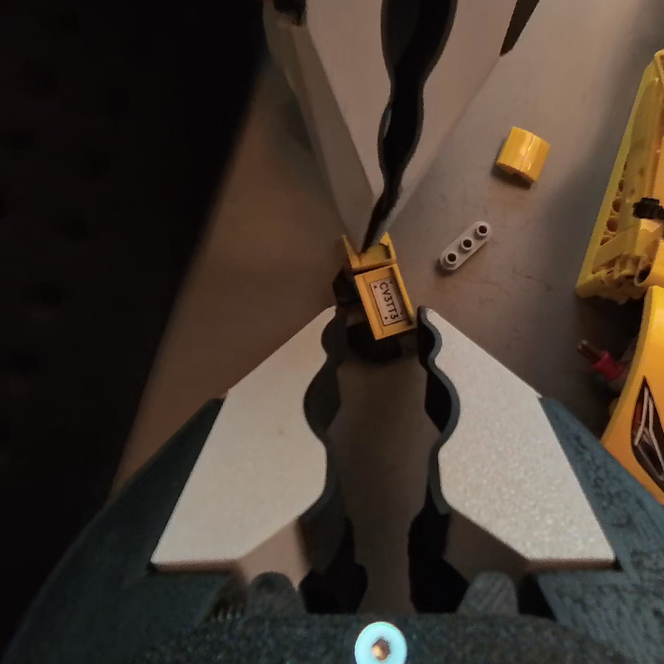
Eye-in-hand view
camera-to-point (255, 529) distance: 3 inches
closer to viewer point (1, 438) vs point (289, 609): Point (289, 609)
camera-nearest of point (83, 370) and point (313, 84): Point (313, 84)
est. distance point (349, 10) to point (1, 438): 6 inches
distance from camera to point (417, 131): 5 inches
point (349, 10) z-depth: 4 inches
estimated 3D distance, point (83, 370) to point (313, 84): 4 inches
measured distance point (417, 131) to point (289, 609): 5 inches
